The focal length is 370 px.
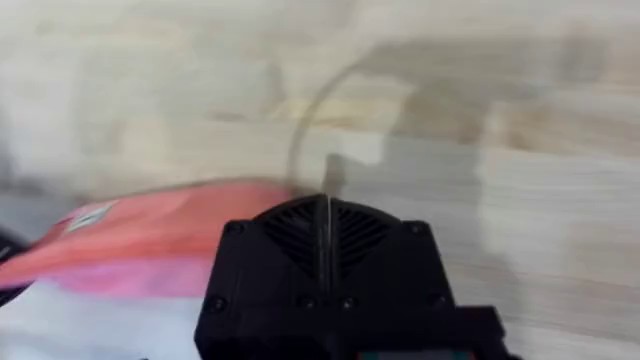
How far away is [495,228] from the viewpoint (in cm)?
28.1

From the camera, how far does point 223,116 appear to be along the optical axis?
0.30 metres

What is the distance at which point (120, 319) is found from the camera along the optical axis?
0.34 m

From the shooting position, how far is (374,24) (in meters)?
0.27

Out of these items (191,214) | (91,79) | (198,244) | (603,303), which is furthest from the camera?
(91,79)

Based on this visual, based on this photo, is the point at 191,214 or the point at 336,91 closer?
the point at 191,214

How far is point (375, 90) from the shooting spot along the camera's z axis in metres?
0.28

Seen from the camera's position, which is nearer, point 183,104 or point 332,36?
point 332,36

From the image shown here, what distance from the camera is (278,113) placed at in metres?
0.29

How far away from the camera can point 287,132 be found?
0.29 m

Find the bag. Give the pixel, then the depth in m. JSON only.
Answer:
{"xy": [140, 235], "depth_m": 0.236}

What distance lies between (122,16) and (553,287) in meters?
0.40

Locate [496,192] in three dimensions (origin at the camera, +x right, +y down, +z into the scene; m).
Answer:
(0.130, 0.013, 0.276)

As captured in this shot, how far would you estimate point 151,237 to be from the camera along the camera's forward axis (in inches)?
9.23

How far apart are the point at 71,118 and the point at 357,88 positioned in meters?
0.25

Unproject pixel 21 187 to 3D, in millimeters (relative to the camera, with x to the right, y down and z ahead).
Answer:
(-278, 11, 335)

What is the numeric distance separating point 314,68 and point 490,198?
0.546 feet

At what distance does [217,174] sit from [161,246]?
0.09 m
